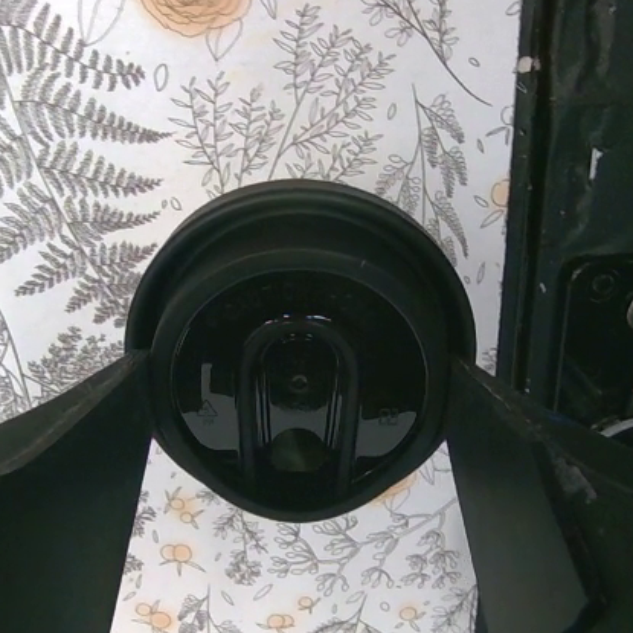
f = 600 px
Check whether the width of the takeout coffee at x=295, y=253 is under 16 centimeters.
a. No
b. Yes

b

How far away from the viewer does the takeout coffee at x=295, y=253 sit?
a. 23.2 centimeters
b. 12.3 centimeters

b

